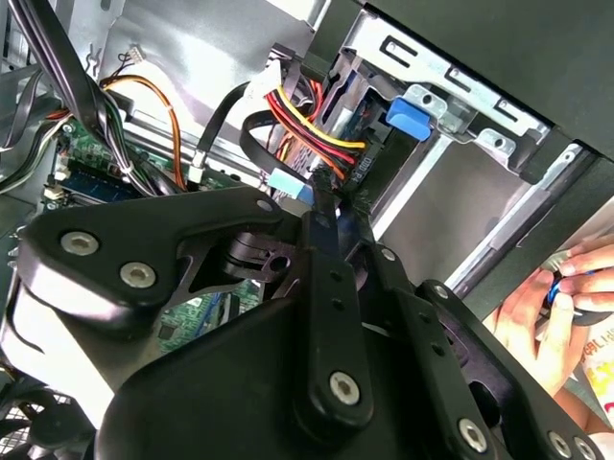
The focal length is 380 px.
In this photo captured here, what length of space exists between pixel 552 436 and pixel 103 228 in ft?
0.33

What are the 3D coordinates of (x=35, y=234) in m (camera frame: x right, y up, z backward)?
(-0.047, -0.001, -0.066)

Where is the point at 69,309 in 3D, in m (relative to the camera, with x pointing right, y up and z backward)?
(-0.041, -0.014, -0.065)

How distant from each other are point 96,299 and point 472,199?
0.20m

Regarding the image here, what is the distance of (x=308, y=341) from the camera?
7.1cm

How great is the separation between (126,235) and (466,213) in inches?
7.27

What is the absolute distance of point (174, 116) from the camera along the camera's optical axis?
26.8 cm

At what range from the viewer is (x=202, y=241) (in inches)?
3.62

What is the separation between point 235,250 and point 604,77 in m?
0.13

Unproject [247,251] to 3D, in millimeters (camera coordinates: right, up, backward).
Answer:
(-16, -7, -108)

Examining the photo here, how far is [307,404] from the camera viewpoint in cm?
6.1

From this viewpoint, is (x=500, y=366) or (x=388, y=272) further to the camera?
(x=388, y=272)

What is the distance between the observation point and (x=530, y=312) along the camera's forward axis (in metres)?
0.37

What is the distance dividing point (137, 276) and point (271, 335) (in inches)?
1.11

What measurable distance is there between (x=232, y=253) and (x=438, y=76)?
8.7cm

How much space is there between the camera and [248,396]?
2.48 inches

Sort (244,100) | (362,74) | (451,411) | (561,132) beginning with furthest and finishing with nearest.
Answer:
(244,100) → (362,74) → (561,132) → (451,411)

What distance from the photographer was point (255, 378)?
6.7cm

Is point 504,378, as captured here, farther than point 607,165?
No

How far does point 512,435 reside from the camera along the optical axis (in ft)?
0.27

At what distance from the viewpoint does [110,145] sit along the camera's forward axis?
21.4 cm

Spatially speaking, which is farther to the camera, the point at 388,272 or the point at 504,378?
the point at 388,272

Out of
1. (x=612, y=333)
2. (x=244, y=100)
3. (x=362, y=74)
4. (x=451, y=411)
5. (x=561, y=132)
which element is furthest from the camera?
(x=612, y=333)
